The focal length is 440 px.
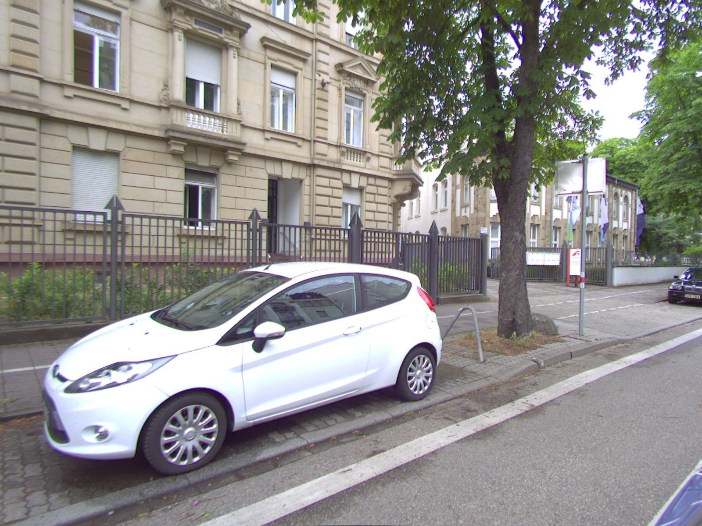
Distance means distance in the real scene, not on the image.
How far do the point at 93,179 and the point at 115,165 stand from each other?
27.1 inches

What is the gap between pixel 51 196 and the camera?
11.6m

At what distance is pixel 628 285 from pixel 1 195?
25.0m

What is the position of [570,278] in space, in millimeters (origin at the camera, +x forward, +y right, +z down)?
(20343, 10335, 720)

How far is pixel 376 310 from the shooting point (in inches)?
173

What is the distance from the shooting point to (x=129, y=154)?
1274cm

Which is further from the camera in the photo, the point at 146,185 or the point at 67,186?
the point at 146,185

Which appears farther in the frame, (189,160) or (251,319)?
(189,160)

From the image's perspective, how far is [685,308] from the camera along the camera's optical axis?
14028 mm

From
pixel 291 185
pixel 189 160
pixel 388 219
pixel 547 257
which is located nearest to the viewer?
pixel 189 160

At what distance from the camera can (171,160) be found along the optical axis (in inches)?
532

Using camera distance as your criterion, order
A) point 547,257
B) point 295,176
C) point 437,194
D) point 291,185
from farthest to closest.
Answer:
point 437,194 → point 547,257 → point 291,185 → point 295,176

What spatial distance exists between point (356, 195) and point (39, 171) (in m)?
10.8

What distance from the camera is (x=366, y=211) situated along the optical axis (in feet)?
60.2

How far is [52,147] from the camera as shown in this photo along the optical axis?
11588 millimetres

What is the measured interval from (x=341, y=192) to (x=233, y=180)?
447cm

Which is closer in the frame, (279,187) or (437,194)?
(279,187)

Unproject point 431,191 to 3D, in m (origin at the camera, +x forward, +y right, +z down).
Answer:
(35.80, 6.66, -5.66)

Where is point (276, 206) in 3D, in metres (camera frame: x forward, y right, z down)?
(17.97, -3.06, -2.23)

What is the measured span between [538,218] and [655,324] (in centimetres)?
1868

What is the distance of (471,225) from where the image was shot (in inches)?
1130

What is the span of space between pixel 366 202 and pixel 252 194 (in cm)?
514

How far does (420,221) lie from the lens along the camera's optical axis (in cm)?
3847
